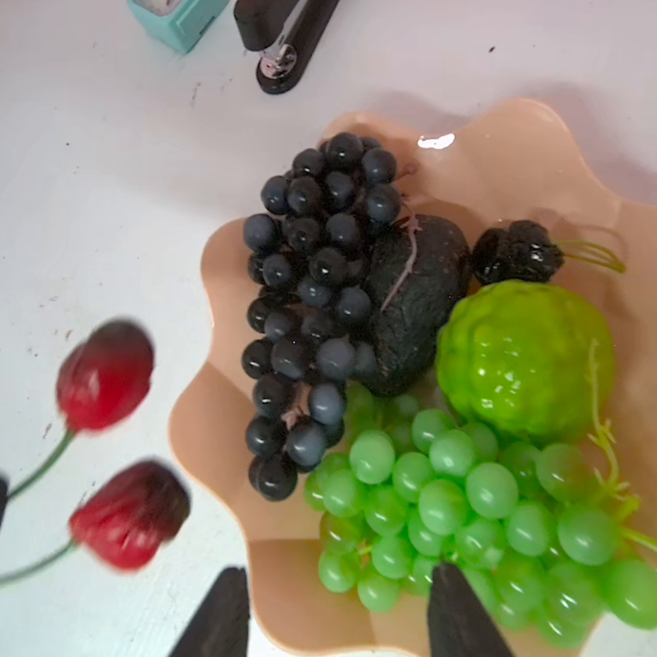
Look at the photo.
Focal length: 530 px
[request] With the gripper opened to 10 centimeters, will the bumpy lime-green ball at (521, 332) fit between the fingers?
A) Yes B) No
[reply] A
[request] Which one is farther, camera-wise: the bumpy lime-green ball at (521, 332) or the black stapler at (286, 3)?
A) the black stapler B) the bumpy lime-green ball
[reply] A
